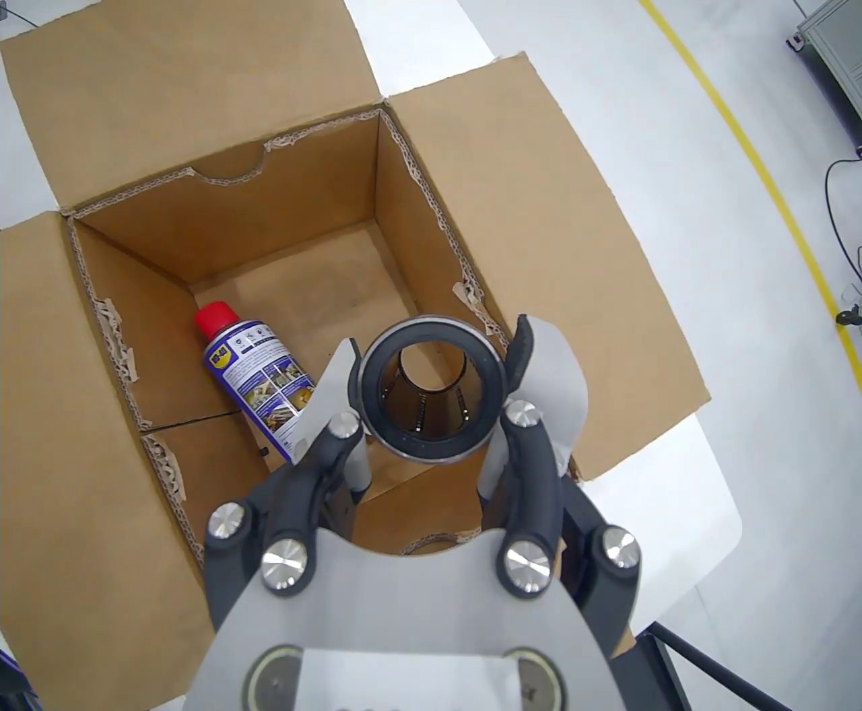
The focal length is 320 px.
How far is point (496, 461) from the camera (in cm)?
9.0
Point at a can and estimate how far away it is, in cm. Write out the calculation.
Position in the image: (246, 359)
Endpoints: (233, 396), (288, 351)
Size in pixels = sqrt((288 - 233)^2 + (396 - 351)^2) = 71 px
True size: about 6.0 cm
Depth = focal length * true size / size in pixels = 320 * 6.0 / 71 = 27.0 cm
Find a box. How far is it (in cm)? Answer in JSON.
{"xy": [238, 159], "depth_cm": 21.5}
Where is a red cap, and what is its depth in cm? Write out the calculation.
Position in the image: (217, 314)
Endpoints: (199, 328), (230, 308)
Size in pixels = sqrt((230 - 199)^2 + (328 - 308)^2) = 37 px
True size: about 3.2 cm
Depth = focal length * true size / size in pixels = 320 * 3.2 / 37 = 27.7 cm
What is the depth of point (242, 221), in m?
0.276
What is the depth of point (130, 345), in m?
0.200
